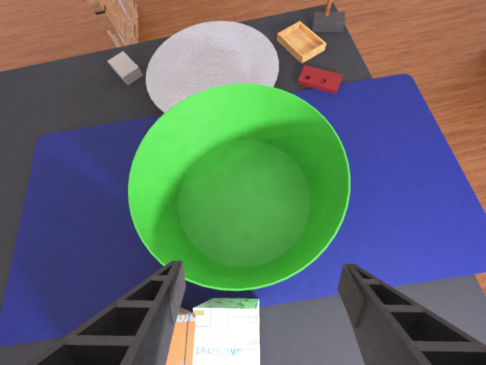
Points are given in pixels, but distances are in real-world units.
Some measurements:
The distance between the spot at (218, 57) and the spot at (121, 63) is 19.2 centimetres.
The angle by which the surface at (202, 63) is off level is 0°.
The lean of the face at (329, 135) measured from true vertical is 6°.
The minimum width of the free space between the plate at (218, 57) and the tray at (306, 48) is 2.8 centimetres.
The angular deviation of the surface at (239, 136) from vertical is 18°.
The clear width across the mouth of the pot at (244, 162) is 24.6 centimetres.
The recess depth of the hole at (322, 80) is 0.3 centimetres.
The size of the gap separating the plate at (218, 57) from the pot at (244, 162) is 2.4 centimetres.
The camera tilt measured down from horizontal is 68°.
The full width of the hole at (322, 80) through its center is 1.2 centimetres.
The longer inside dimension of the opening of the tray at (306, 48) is 7.5 centimetres.
